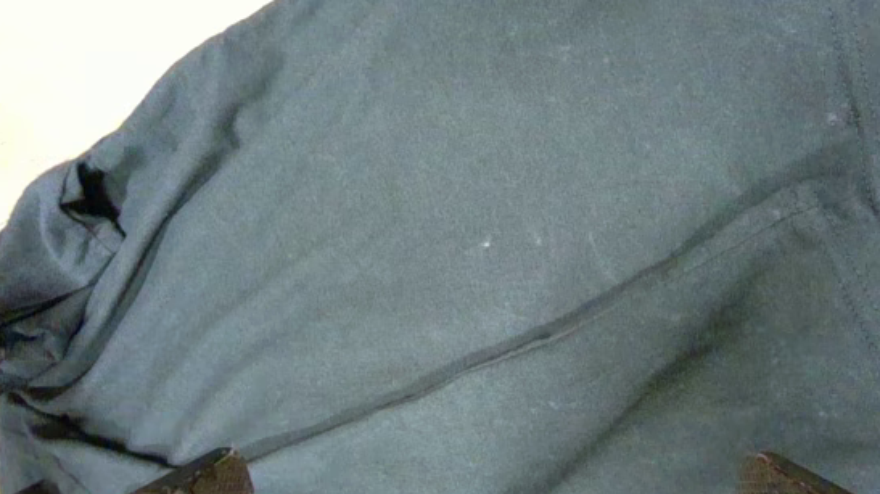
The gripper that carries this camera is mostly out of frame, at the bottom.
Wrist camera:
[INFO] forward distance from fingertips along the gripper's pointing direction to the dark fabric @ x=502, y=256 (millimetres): 149
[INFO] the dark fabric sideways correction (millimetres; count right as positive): 4
